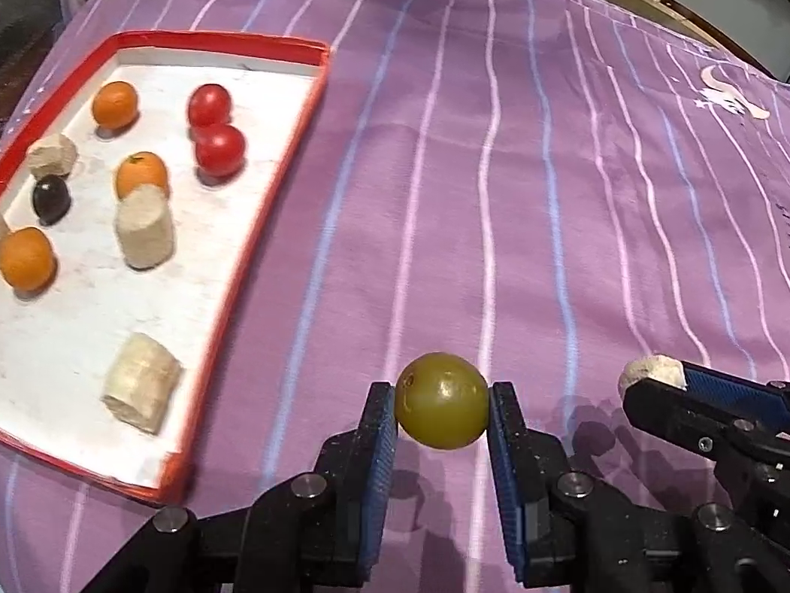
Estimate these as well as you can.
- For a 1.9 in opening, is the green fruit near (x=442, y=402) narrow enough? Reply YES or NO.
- YES.
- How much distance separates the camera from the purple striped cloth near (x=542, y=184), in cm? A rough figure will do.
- 29 cm.
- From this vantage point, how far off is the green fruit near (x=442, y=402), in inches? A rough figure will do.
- 4 in.
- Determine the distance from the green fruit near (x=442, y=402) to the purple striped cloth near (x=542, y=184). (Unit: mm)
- 214 mm.
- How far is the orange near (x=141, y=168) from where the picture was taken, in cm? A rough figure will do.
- 20 cm.
